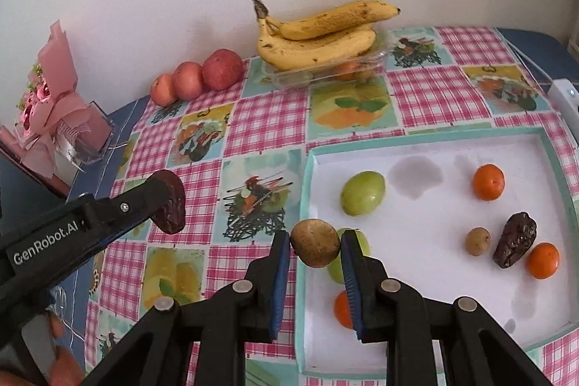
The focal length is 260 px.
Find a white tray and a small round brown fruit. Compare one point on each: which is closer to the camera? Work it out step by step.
White tray: pixel (417, 238), depth ≈ 22.2 cm
Small round brown fruit: pixel (314, 240), depth ≈ 11.1 cm
Compare the depths: 11.1 < 22.2
Closer: small round brown fruit
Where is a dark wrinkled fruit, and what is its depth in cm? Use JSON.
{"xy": [519, 234], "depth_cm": 16.6}
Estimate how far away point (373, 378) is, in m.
0.149
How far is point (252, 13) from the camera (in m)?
0.392
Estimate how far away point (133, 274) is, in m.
0.285
